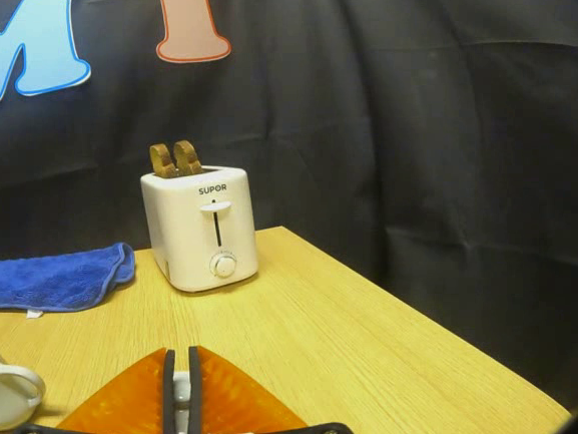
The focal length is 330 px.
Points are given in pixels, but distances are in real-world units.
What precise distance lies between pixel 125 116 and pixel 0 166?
287 mm

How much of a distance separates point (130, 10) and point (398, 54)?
0.549 metres

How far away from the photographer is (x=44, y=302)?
1.056 feet

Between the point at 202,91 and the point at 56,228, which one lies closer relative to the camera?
the point at 56,228

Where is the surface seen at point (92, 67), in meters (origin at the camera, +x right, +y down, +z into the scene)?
(-0.355, -0.343, 0.476)

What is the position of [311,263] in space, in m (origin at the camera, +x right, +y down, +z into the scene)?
(0.036, 0.077, 0.480)

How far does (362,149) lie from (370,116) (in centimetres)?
7.5

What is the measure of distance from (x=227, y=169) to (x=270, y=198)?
0.969ft

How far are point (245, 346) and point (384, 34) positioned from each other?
634mm

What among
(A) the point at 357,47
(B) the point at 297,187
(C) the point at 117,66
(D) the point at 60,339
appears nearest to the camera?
(D) the point at 60,339

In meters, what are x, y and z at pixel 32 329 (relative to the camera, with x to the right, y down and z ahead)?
(-0.296, 0.164, 0.274)

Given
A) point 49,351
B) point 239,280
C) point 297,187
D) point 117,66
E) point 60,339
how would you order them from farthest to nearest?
point 297,187 → point 117,66 → point 239,280 → point 60,339 → point 49,351

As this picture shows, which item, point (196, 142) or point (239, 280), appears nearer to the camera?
point (239, 280)

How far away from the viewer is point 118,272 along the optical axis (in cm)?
41.6

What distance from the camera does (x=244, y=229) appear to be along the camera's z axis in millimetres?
412

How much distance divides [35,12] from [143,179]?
505mm

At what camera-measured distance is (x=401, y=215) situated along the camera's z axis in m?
0.578

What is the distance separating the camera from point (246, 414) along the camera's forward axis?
85 millimetres

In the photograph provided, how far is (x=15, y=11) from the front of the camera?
35.4cm

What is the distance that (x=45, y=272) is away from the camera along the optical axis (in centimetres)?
38.0

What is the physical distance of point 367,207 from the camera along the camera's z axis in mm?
631

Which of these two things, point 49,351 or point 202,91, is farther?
point 202,91

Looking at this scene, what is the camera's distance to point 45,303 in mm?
322
